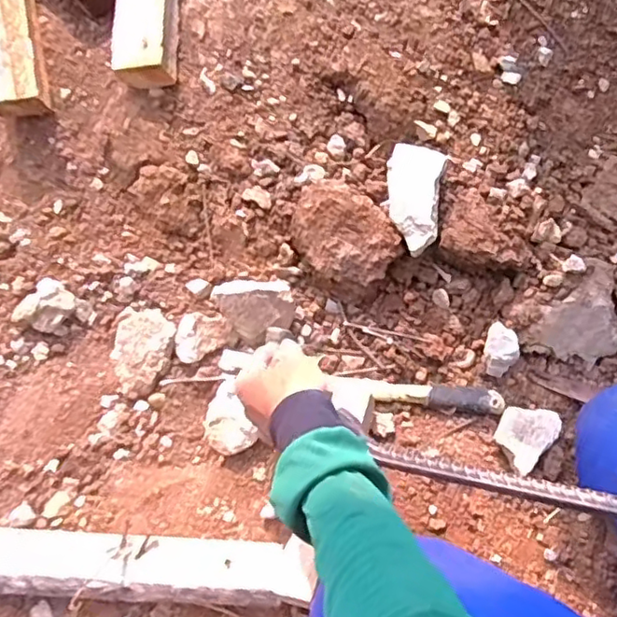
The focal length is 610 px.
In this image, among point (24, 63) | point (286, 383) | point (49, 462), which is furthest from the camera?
point (24, 63)

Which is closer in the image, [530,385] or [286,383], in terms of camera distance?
[286,383]

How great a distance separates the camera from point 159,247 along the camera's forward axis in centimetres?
75.2

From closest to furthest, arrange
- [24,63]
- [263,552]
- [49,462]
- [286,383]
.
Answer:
[286,383], [263,552], [49,462], [24,63]

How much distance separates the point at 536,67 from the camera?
717mm

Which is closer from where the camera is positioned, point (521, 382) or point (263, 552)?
point (263, 552)

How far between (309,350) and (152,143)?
0.299 metres

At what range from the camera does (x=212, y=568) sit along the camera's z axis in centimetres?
59.4

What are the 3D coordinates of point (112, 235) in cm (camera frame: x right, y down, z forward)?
(-21.9, -8.6, 76.3)

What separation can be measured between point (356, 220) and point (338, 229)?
0.88 inches

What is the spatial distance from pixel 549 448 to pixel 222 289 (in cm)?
41.1

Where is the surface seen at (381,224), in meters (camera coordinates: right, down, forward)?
(0.087, -0.097, 0.697)

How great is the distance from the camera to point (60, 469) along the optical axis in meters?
0.680

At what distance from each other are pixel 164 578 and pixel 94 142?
0.487 metres

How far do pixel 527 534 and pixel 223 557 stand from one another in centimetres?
33.3

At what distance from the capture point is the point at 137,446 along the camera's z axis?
2.228ft

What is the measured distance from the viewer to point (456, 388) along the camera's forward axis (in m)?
0.703

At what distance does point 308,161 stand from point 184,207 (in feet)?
0.500

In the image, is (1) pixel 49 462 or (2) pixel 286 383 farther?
(1) pixel 49 462

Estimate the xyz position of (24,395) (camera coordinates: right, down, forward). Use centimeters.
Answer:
(-29.1, 9.1, 71.8)

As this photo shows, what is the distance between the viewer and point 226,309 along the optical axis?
0.687 metres

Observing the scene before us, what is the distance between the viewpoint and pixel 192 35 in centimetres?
77.6

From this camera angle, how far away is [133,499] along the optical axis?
0.661 metres
